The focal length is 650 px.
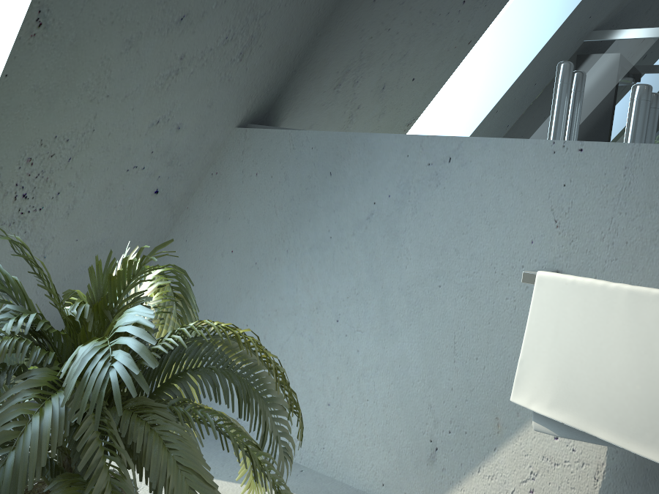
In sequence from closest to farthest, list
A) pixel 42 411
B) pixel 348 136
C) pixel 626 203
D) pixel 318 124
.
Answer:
pixel 42 411
pixel 626 203
pixel 348 136
pixel 318 124

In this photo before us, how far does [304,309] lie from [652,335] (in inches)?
47.9

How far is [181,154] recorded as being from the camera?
249cm

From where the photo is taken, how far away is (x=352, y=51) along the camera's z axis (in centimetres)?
238

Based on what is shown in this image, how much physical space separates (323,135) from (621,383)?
1277mm

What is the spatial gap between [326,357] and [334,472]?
16.2 inches

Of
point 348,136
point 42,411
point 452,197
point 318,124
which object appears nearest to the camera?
point 42,411

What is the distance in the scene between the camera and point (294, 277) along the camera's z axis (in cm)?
240

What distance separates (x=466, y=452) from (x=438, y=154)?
93 centimetres

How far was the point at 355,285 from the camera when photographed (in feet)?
7.36

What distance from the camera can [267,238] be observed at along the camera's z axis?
2.48 meters

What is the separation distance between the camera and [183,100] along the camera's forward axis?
90.2 inches

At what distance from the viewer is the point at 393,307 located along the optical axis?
84.8 inches

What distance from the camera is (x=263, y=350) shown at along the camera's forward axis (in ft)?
4.84

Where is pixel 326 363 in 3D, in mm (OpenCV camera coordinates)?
(-12, 417, 2324)

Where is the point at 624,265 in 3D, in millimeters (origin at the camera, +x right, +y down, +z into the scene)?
(787, 49, 1728)

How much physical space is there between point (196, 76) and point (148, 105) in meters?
0.19

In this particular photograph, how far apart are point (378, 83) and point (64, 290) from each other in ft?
4.96

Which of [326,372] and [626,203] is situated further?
[326,372]

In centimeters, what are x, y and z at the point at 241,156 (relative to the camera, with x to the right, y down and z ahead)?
(-34, -35, 255)

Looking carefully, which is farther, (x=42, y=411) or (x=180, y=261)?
(x=180, y=261)

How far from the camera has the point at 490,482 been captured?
6.44 ft

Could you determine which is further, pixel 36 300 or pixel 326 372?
pixel 36 300
